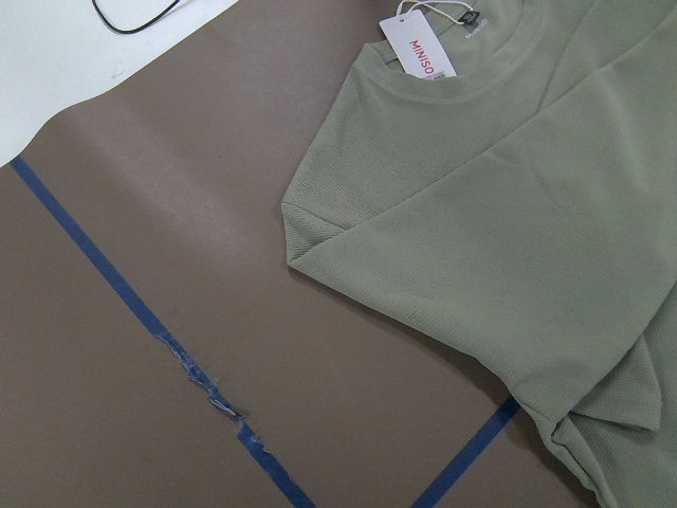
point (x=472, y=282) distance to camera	35.1 centimetres
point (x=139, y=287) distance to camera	35.7 centimetres
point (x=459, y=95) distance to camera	41.0 centimetres
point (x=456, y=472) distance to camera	31.2 centimetres
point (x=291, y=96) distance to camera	41.4 centimetres
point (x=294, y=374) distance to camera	33.4 centimetres
